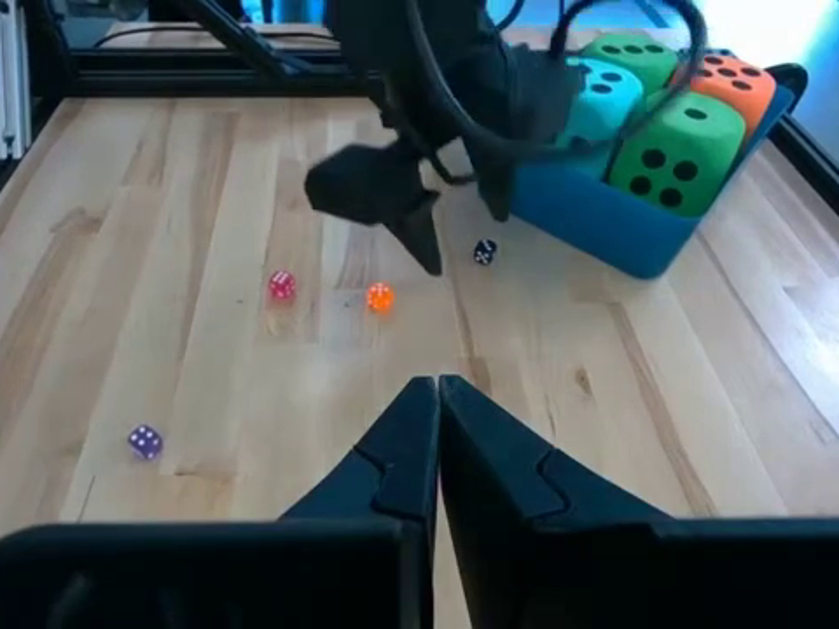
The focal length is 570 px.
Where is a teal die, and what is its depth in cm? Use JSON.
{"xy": [609, 98], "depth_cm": 44.5}
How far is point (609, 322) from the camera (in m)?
0.402
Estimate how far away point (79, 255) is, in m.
0.428
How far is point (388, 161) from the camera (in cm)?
30.9
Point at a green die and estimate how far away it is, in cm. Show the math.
Location: (673, 159)
Opposite edges: (640, 131), (729, 172)
Size in the image = √((729 - 640)² + (172 - 131)²) = 98 px
True size ≈ 7.1 cm
Distance from the camera = focal length · true size / size in the image = 570 · 7.1 / 98 = 41.3 cm
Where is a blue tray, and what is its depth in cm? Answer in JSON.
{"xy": [603, 221], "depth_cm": 42.3}
